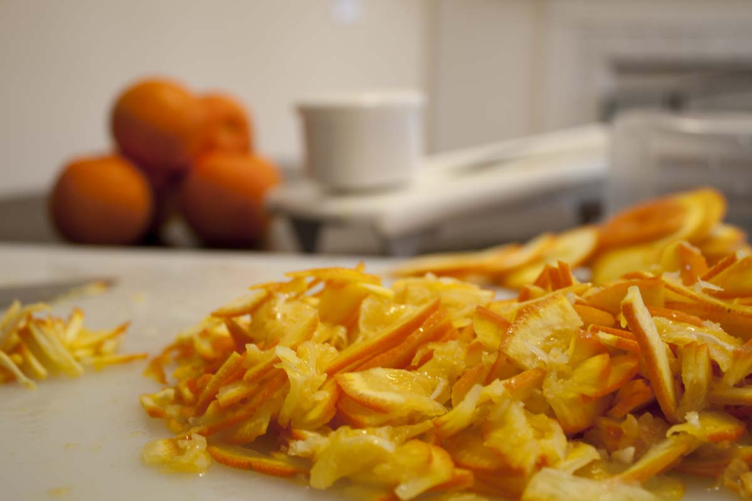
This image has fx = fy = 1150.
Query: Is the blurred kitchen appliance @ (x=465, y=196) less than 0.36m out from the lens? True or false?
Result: false
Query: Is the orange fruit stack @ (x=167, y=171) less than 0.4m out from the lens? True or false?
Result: false
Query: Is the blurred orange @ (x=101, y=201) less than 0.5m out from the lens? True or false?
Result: false
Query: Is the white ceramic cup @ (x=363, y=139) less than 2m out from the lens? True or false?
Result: true
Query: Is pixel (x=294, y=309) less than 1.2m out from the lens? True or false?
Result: true
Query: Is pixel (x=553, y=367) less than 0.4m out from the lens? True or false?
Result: false
